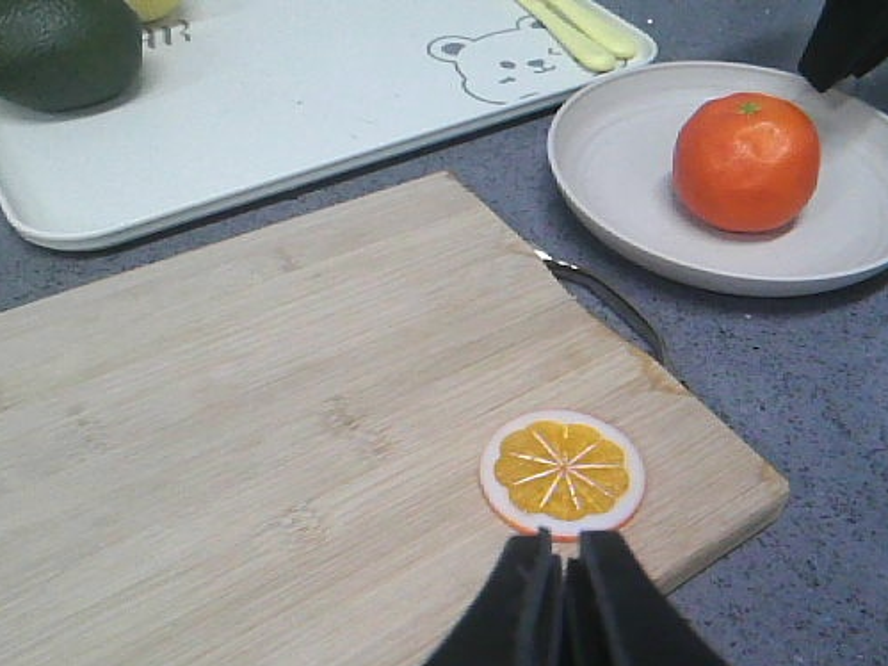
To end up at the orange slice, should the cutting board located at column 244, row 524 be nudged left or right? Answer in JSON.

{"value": "right"}

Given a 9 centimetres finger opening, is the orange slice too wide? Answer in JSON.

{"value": false}

